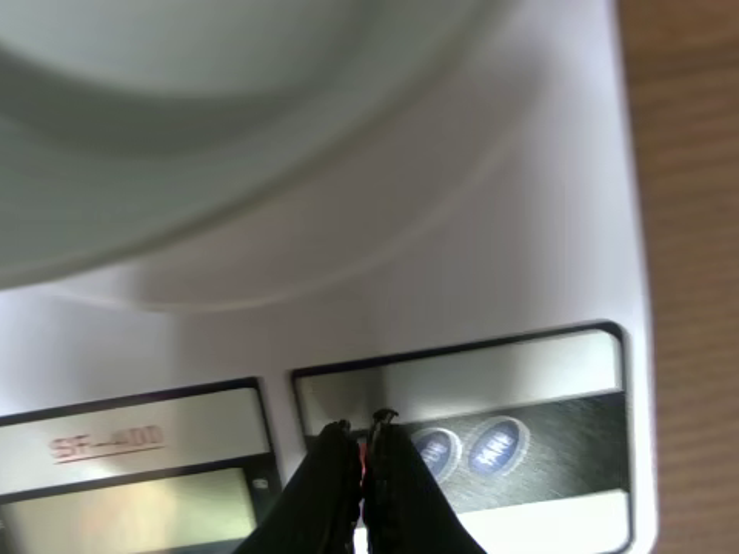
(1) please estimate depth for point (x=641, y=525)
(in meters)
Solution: 0.109m
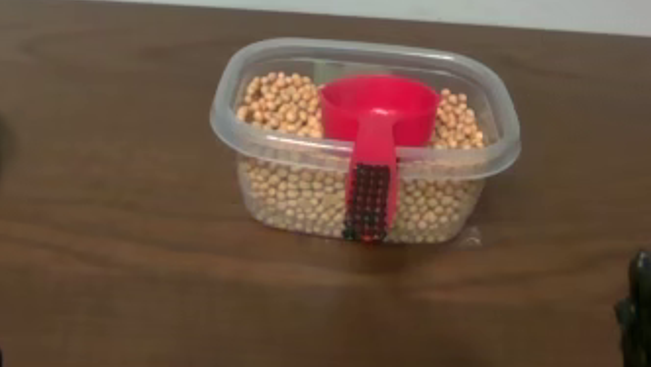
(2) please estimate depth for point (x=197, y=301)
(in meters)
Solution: 0.315m
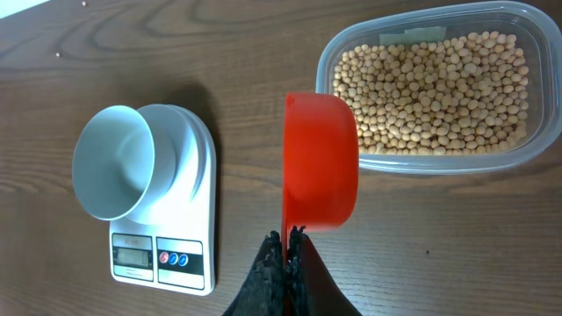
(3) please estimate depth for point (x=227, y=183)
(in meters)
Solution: 0.335m
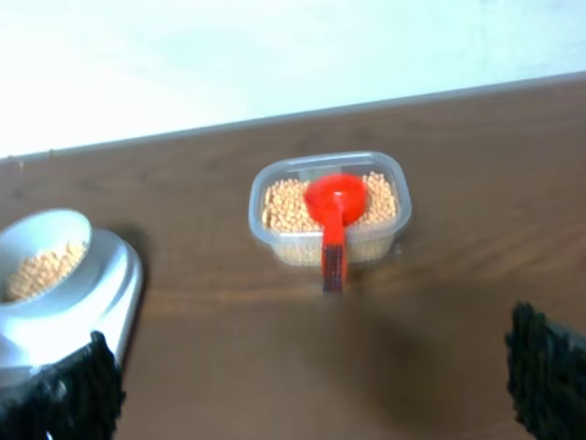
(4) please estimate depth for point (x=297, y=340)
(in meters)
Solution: 0.373m
